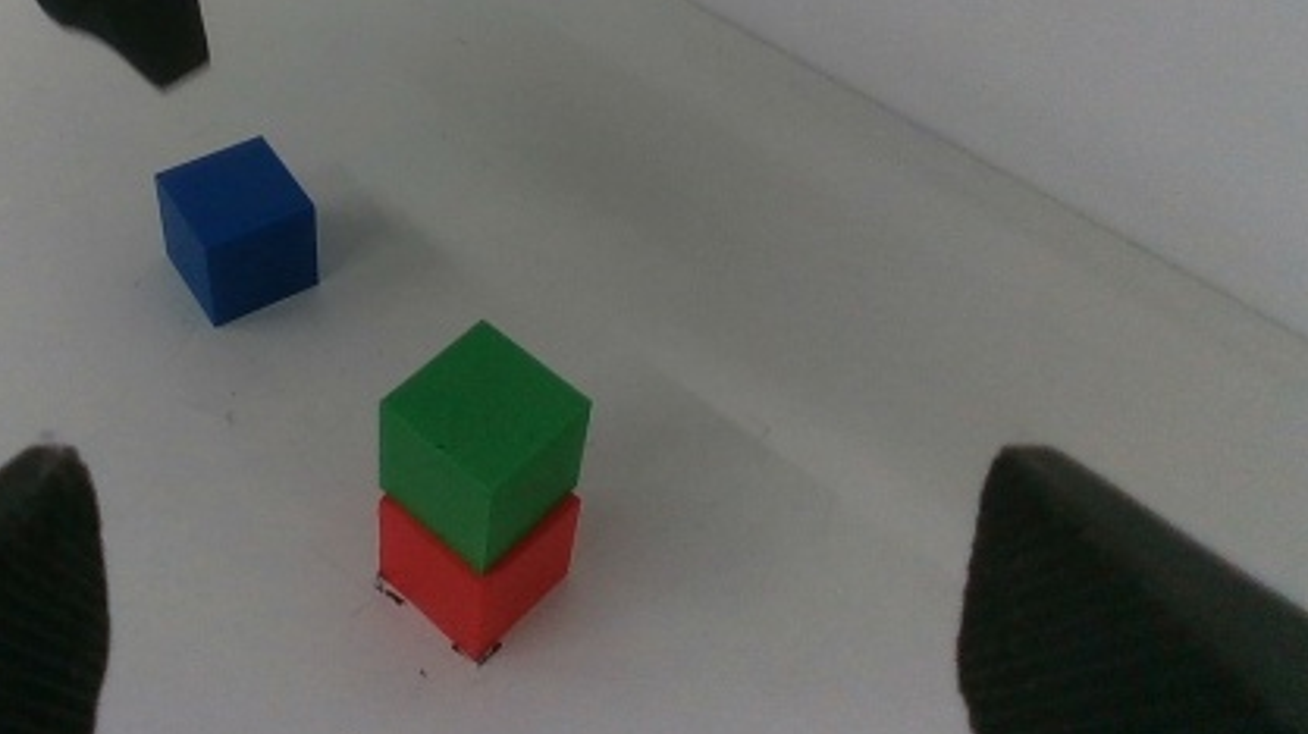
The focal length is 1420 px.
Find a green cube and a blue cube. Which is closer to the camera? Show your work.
Green cube: at (484, 415), depth ≈ 45.1 cm
Blue cube: at (233, 199), depth ≈ 58.1 cm
Compare the depths: 45.1 < 58.1
Closer: green cube
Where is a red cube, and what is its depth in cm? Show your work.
Pixel: (472, 603)
Opposite edges: (381, 579), (563, 576)
Size in the image = √((563 − 381)² + (579 − 576)²) = 182 px
Physical size ≈ 6.6 cm
Distance = focal length × physical size ÷ size in the image = 1420 × 6.6 ÷ 182 = 51.5 cm
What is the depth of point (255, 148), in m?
0.600
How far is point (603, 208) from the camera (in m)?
0.657
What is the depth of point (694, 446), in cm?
57.1
